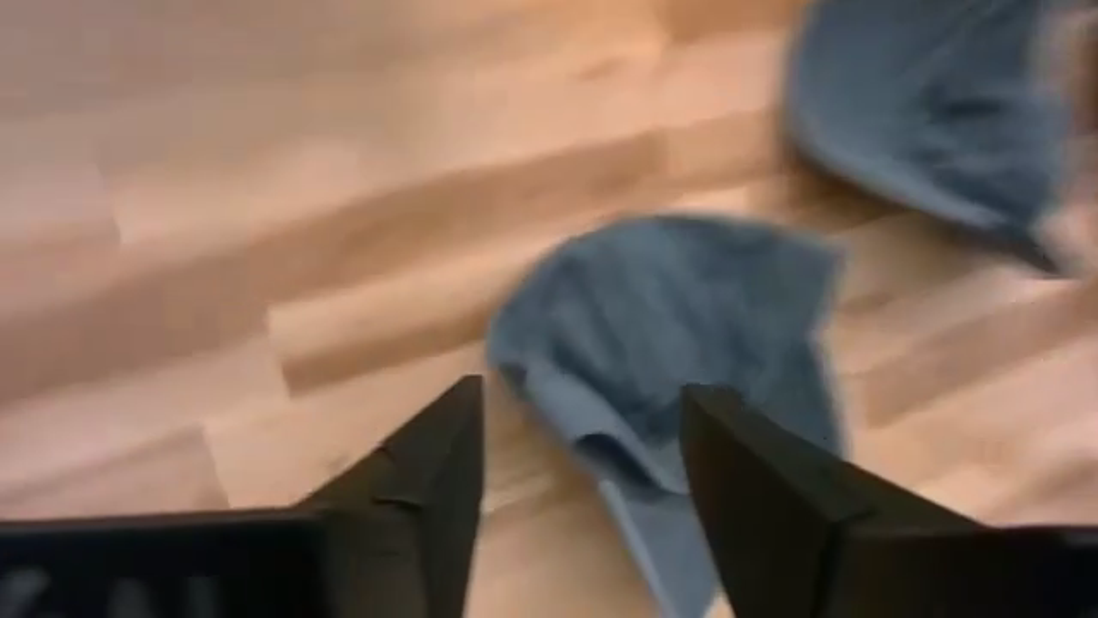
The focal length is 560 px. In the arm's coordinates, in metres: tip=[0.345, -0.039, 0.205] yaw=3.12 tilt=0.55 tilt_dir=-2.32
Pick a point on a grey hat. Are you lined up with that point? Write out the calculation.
Grey hat: pixel (673, 301)
Spot straight below the gripper: (428, 368)
Error right in the picture ≈ 0.139 m
Error up in the picture ≈ 0.039 m
Picture right, in the arm's axes = (cos(yaw), sin(yaw)) = (cos(3.12), sin(3.12)) = (-1.000, 0.022)
Picture up, in the arm's axes = (-sin(yaw), cos(yaw)) = (-0.022, -1.000)
Move = error right × picture right + error up × picture up = 0.139 × (-1.000, 0.022) + 0.039 × (-0.022, -1.000) = (-0.140, -0.036) m
New position = tip + move = (0.345, -0.039) + (-0.140, -0.036) = (0.205, -0.075) m
Distance to move = √((-0.140)² + (-0.036)²) = 0.145 m
Lined up (within 0.02 m)? 0.145 ≥ 0.02, so no
